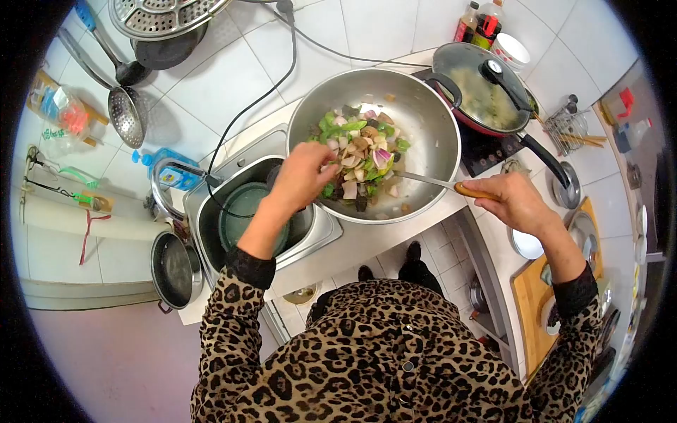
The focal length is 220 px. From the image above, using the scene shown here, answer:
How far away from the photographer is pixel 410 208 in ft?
1.485

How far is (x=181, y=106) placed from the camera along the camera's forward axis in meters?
0.457

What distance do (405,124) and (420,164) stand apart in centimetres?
11.3

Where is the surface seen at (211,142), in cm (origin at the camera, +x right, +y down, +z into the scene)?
(-46.4, -21.3, 65.3)

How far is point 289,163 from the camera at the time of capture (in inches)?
12.78

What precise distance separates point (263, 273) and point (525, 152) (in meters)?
0.827

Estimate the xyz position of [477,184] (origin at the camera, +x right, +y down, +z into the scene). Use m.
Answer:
(0.208, -0.027, 0.285)

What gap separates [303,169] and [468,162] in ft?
1.485

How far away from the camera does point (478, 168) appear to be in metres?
0.492

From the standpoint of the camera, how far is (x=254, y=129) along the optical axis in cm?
66.7

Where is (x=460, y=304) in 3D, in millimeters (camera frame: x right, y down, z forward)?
(785, 677, 1164)

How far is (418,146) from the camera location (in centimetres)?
48.4

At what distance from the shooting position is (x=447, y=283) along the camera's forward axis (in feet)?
3.932

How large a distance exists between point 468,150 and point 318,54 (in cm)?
50.9

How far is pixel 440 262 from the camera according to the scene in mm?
1260

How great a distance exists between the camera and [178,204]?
0.677 m
